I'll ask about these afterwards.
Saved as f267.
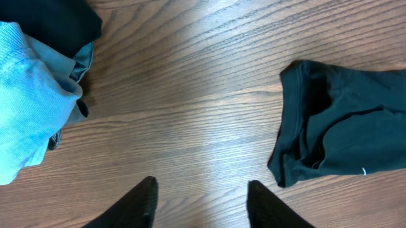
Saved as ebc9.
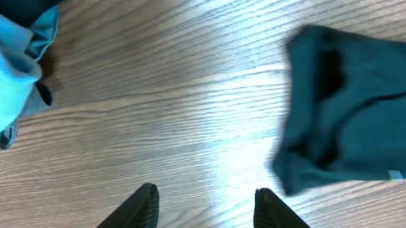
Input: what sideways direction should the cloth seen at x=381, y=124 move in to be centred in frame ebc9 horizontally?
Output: left
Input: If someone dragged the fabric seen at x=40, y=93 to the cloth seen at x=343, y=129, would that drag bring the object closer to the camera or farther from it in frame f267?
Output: farther
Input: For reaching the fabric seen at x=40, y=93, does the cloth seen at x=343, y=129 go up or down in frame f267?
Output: up
